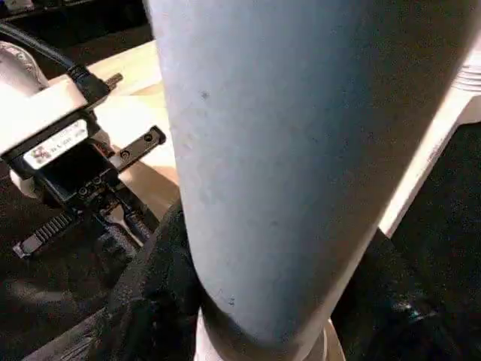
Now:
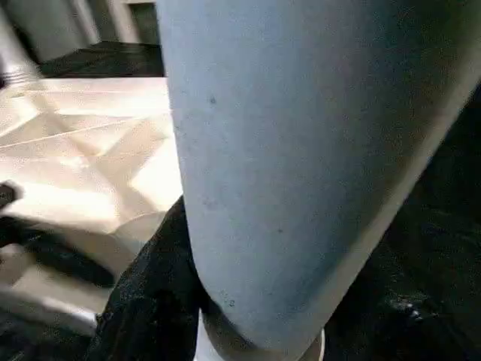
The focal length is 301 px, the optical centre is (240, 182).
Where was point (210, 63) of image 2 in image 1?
moved
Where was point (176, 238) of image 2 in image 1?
on the gripper
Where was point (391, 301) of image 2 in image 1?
on the gripper
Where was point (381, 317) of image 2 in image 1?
on the gripper
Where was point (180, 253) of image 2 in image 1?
on the gripper
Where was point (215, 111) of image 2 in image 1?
moved
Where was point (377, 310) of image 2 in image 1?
on the gripper
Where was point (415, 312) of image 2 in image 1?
on the gripper
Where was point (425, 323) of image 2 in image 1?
on the gripper
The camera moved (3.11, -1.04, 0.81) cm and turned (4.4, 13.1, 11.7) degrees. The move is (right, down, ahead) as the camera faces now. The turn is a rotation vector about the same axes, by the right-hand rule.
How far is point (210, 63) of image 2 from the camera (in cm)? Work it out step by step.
Match in image 1: it moved, so can't triangulate
Depth by eye ≈ 4.0 cm
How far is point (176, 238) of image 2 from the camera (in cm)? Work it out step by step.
Match in image 1: it moves with the camera, so can't triangulate
Depth by eye ≈ 8.1 cm
